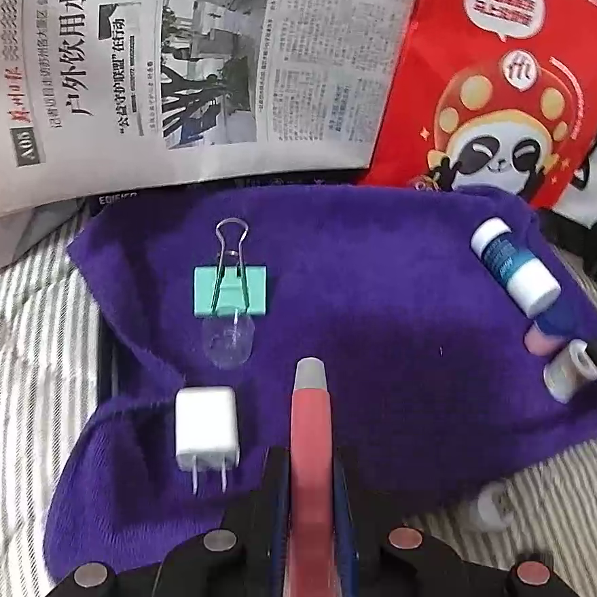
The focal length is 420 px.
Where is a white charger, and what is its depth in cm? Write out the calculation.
Location: (207, 431)
Edges: (175, 440), (238, 439)
Size in the image = √((238 - 175)² + (440 - 439)²) = 63 px
Physical size ≈ 2.7 cm
Distance from the camera = focal length × physical size / size in the image = 420 × 2.7 / 63 = 18.0 cm
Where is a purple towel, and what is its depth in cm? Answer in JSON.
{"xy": [441, 403], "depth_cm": 22.9}
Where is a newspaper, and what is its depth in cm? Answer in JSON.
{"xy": [158, 32], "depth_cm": 17.0}
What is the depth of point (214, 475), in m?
0.184
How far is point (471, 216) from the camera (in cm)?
31.4
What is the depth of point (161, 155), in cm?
20.7
